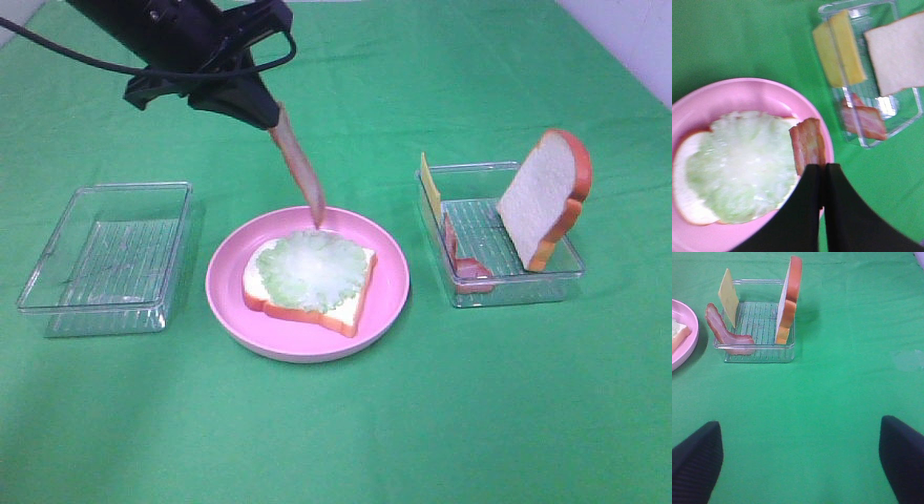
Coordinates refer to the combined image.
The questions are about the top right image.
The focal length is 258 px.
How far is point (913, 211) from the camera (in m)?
0.45
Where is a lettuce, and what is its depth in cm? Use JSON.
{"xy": [738, 168], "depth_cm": 26.8}
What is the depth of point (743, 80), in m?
0.27
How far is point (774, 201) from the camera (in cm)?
29.0
